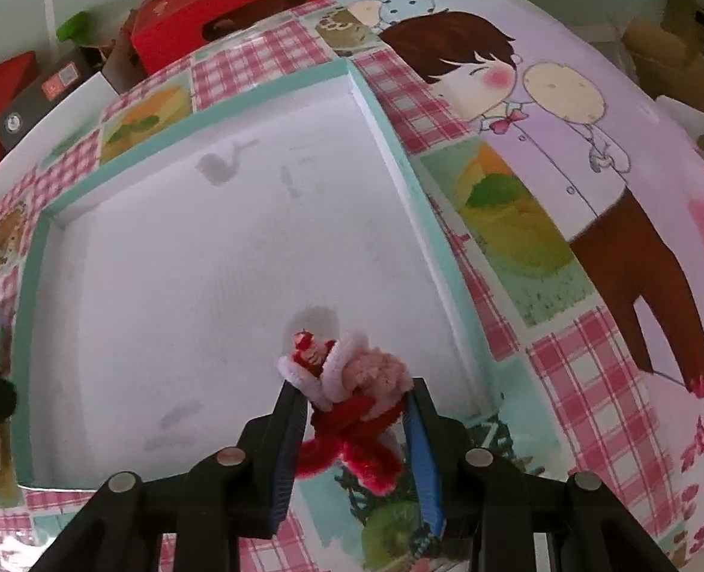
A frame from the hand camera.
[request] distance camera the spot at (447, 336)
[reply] roughly 16.2 cm
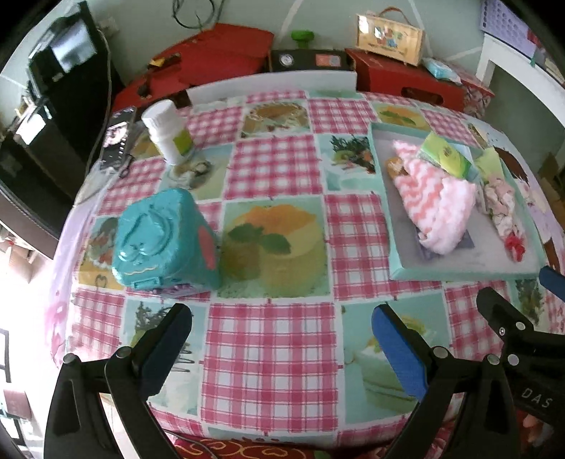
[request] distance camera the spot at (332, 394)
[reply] roughly 14.6 cm
